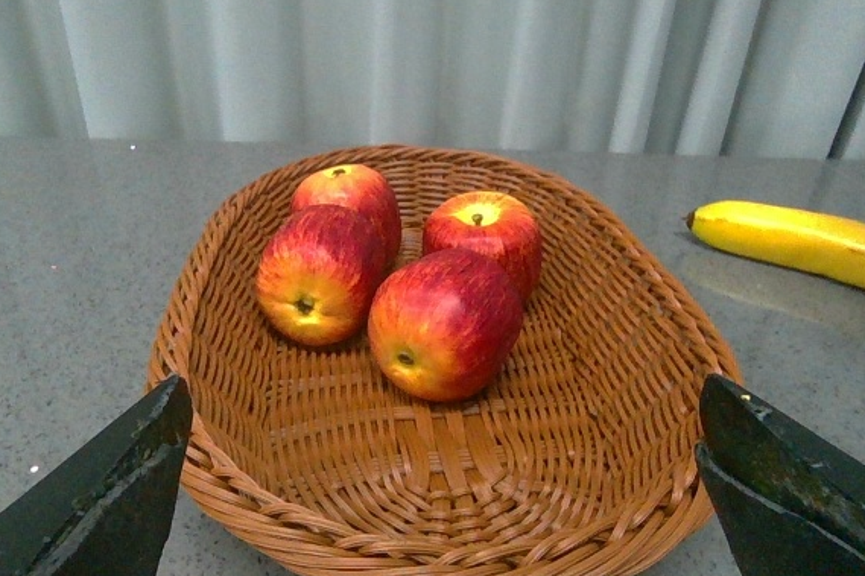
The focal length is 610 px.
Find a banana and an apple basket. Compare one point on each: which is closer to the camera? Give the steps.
Banana: at (826, 245), depth ~ 41.6 cm
Apple basket: at (541, 488), depth ~ 25.1 cm
Compare the depths: 25.1 < 41.6
Closer to the camera: apple basket
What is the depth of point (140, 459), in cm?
8.1
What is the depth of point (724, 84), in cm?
61.7
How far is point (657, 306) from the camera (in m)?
0.285
